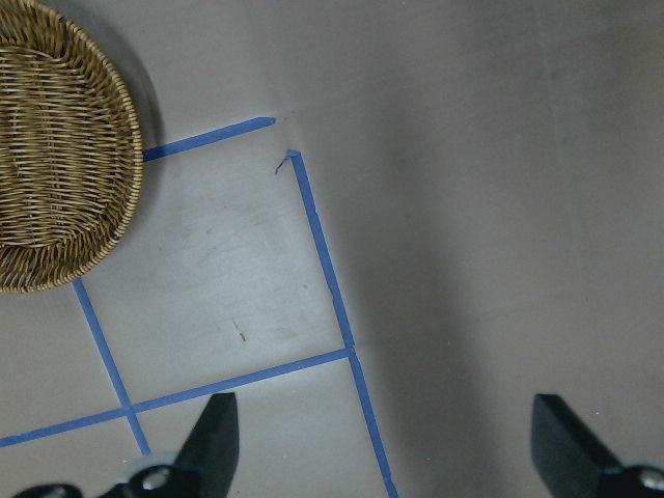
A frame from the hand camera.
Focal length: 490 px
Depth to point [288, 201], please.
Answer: The depth is 450mm.
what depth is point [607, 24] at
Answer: About 423mm from the camera.
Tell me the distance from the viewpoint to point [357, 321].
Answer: Depth: 476mm.
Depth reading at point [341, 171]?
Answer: Roughly 445mm.
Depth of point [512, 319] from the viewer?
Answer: The depth is 480mm.
